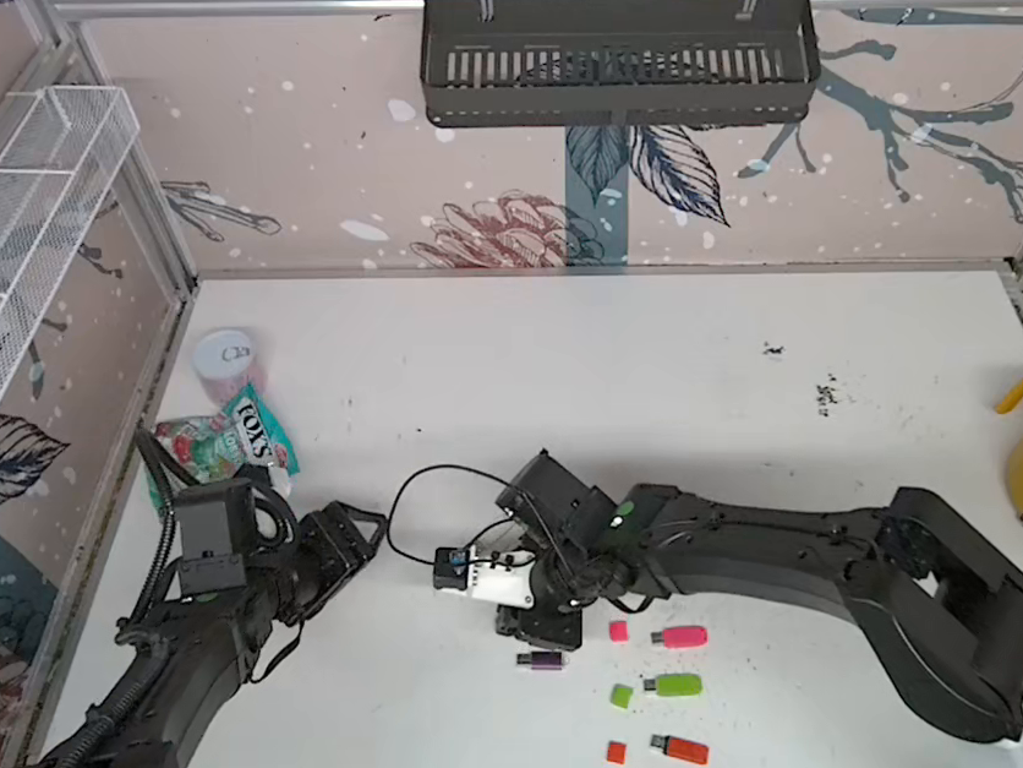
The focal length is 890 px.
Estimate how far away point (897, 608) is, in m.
0.502
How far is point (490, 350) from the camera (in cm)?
114.8
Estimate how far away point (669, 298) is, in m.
1.256
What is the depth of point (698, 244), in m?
1.253
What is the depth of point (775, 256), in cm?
125.7
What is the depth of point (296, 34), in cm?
101.8
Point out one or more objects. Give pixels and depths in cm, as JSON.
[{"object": "pink can", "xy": [228, 363], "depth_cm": 107.5}, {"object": "red usb drive", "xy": [663, 742], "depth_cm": 83.3}, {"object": "black wire basket", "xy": [584, 58], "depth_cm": 108.1}]
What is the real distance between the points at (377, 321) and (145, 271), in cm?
32.3
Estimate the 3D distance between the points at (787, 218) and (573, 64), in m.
0.373
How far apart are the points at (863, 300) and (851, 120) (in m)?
0.268
